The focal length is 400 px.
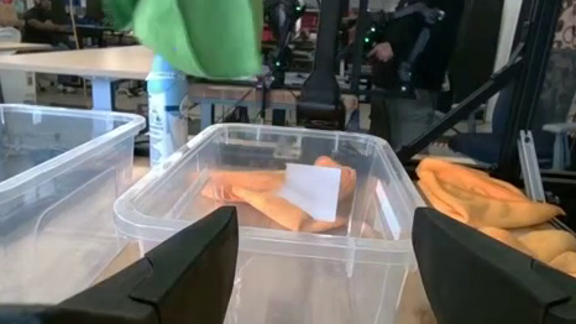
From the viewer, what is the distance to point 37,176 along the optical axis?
0.883 feet

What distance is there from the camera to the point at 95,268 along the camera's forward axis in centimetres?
40.4

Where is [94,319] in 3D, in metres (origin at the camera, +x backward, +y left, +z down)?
(-0.042, 0.020, 0.016)

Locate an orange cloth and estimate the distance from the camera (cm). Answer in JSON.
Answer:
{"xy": [256, 194], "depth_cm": 42.0}

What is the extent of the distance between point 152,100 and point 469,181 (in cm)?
50.9

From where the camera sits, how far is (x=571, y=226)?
767 millimetres

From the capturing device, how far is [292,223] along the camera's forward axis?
41.6cm

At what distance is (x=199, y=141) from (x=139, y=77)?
1342 millimetres

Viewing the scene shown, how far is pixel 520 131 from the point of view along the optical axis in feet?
2.298

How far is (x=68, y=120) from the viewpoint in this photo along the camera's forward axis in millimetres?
454

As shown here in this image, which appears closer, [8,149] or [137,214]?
[137,214]

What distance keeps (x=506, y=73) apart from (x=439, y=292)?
0.725m

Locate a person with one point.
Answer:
[422, 6]

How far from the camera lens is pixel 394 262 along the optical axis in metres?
0.192

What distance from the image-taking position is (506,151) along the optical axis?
71.1 centimetres

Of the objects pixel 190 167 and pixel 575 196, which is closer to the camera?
pixel 190 167

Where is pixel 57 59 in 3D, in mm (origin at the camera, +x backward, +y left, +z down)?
(-1769, 1019, -451)

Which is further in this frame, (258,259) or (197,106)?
(197,106)

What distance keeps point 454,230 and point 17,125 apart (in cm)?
51.2
